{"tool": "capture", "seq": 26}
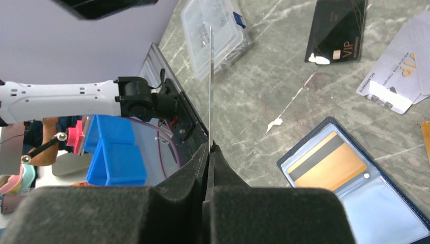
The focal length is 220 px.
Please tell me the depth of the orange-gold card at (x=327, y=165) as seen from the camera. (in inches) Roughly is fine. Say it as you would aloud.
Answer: eleven inches
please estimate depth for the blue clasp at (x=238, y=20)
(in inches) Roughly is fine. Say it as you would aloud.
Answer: fifteen inches
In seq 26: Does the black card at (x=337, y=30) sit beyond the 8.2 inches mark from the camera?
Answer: yep
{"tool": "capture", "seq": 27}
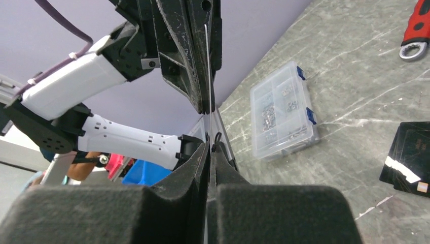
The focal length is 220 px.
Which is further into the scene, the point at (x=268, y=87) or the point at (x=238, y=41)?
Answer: the point at (x=238, y=41)
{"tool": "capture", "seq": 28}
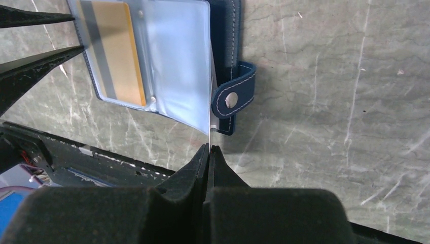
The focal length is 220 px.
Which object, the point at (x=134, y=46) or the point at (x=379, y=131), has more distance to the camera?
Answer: the point at (x=134, y=46)
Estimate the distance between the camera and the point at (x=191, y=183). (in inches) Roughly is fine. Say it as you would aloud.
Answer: three inches
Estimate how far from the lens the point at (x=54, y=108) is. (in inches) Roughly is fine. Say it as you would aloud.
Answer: twelve inches
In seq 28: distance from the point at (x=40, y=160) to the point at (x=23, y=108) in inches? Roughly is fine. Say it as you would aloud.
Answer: four inches
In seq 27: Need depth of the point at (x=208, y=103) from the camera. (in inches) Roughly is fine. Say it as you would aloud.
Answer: six inches
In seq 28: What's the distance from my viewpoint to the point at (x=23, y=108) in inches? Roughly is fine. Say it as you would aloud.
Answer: fourteen inches
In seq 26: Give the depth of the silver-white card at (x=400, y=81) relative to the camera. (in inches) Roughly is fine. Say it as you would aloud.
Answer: nine inches
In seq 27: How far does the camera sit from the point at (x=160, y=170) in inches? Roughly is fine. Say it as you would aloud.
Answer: thirty inches
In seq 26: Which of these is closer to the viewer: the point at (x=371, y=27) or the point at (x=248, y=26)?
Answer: the point at (x=371, y=27)
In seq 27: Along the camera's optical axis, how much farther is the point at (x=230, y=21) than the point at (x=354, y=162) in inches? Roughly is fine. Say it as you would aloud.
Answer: twelve inches
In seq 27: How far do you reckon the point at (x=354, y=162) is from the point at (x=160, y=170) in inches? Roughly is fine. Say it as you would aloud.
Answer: twenty-three inches
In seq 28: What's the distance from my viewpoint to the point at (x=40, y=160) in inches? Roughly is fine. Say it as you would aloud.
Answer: fifteen inches
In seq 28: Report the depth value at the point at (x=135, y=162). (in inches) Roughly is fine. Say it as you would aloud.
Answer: eleven inches
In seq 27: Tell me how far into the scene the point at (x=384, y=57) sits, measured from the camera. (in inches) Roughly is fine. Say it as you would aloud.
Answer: fifteen inches
